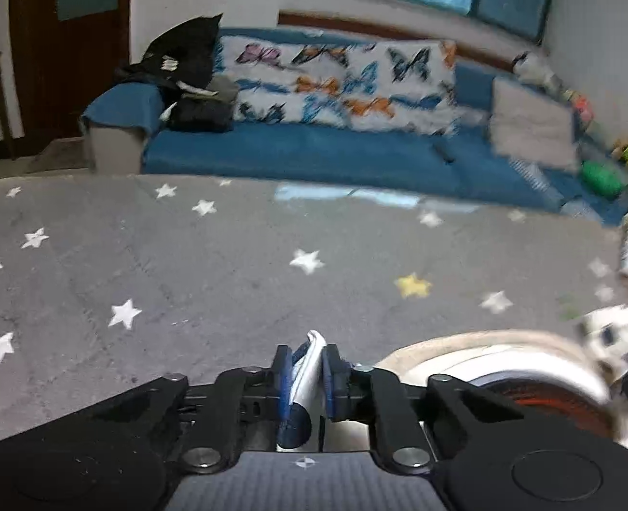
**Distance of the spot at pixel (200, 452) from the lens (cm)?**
Looks like 5.9 centimeters.

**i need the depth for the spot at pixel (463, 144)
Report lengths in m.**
It's about 1.586 meters away.

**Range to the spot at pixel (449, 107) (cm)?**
The depth is 160.5 centimeters.

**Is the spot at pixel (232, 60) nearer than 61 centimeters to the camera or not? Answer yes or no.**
No.

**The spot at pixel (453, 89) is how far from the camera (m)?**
Around 1.571 meters.

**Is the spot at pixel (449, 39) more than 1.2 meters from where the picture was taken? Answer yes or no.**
Yes.

